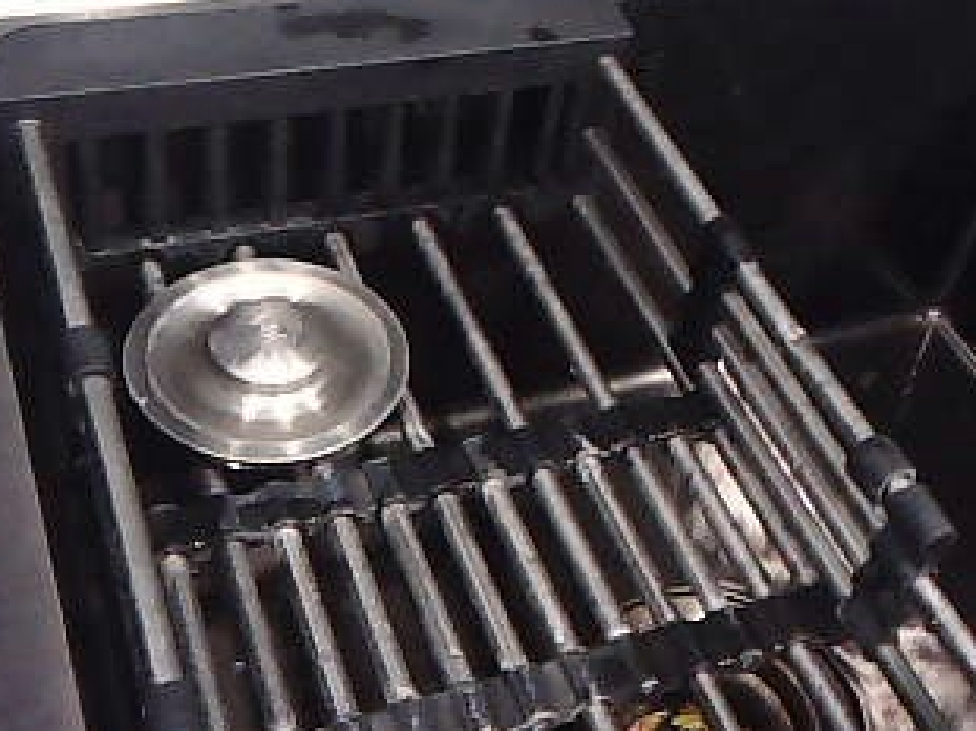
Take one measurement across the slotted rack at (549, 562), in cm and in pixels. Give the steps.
Real size: about 19.6 cm
Edge pixels: (126, 601), (879, 435)
Size in pixels = sqrt((879 - 126)^2 + (601 - 435)^2) = 771 px
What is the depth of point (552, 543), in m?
0.436
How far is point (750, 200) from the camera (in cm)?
61.5
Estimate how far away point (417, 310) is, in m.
0.502
